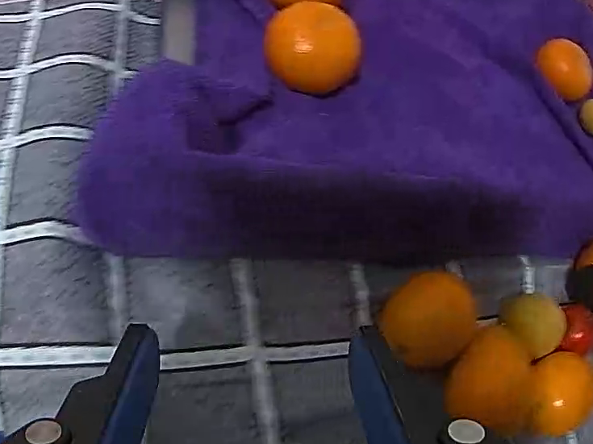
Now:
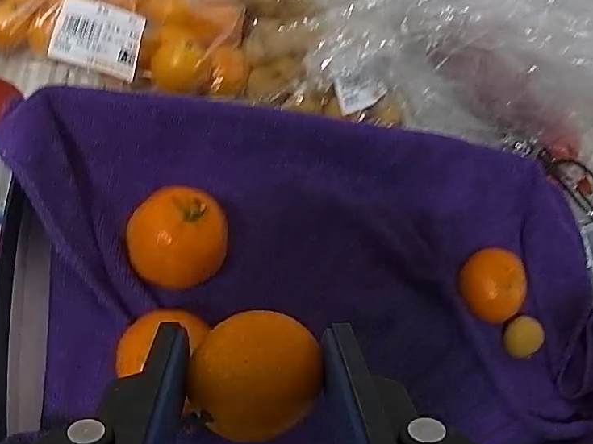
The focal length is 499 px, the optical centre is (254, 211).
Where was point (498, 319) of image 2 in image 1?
[573, 96]
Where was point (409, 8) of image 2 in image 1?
out of view
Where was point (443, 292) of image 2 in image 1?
[524, 66]
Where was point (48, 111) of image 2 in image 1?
out of view
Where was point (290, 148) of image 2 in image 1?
out of view
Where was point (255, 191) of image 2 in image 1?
out of view
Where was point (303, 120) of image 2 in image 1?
out of view
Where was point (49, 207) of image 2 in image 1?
out of view
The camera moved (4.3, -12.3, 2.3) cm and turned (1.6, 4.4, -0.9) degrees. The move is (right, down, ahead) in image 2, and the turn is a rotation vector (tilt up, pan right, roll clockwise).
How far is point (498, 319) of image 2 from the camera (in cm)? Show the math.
In image 1: (573, 96)
Lens distortion: too large to triangulate
Depth ≈ 24.9 cm
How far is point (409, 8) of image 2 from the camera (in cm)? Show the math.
In image 1: out of view, so can't triangulate
Depth ≈ 26.4 cm
